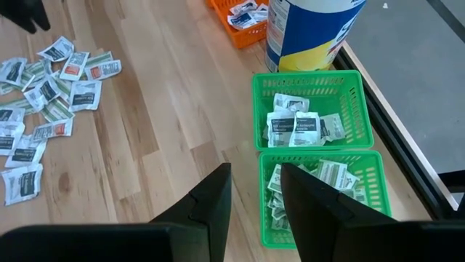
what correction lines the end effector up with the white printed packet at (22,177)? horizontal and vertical Left: 34.2 centimeters, down: 13.9 centimeters.
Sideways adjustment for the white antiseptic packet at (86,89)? Left: 27.1 centimeters.
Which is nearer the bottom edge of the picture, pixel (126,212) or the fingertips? Pixel (126,212).
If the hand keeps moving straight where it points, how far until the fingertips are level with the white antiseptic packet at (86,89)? 30.3 centimeters.
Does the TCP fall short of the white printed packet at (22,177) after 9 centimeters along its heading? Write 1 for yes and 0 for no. 1
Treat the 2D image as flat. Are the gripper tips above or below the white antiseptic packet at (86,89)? Below.
